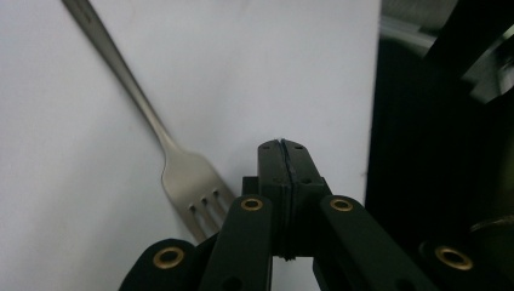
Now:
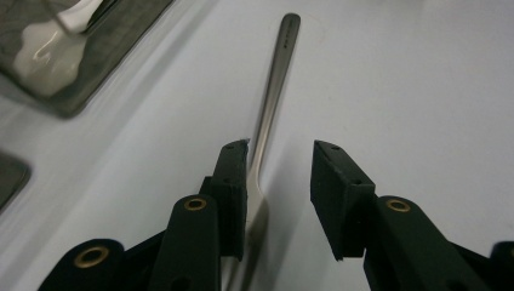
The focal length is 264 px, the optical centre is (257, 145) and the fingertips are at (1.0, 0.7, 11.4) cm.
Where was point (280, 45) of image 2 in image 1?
[81, 18]
